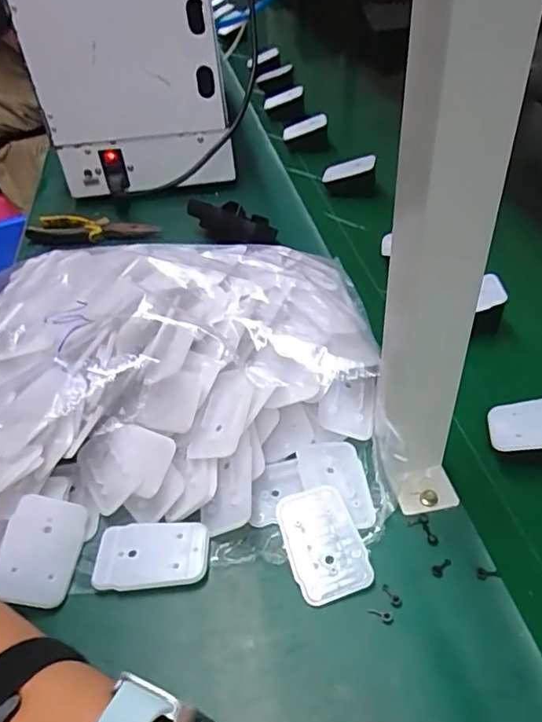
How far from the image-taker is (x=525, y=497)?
371 millimetres

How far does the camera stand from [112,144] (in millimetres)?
725

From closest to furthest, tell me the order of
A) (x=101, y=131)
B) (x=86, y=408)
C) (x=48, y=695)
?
(x=48, y=695), (x=86, y=408), (x=101, y=131)

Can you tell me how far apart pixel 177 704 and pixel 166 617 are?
0.10 meters

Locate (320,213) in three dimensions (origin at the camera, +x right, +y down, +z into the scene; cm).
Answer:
(6.9, -19.8, 76.9)

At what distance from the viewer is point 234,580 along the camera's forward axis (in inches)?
13.22

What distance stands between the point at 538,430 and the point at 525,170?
1280mm

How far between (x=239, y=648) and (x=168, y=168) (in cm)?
61.0

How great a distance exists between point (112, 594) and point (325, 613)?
129mm

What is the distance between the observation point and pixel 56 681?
24.4cm

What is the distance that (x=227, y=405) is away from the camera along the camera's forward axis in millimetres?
394

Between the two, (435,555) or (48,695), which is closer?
(48,695)

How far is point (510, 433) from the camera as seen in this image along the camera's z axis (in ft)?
1.27

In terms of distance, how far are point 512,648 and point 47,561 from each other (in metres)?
0.28

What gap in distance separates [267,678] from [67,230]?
1.882 feet

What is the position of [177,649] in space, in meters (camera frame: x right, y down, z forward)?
(-0.052, 0.161, 0.306)

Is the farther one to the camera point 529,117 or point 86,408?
point 529,117

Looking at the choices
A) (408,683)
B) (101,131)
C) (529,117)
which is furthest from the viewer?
(529,117)

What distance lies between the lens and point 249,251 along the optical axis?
486 mm

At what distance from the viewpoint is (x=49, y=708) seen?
0.23m

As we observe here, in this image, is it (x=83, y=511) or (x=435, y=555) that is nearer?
(x=435, y=555)

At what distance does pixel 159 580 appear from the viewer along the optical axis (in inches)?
13.07

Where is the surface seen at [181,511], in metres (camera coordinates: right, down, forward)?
(-0.058, 0.100, 0.365)
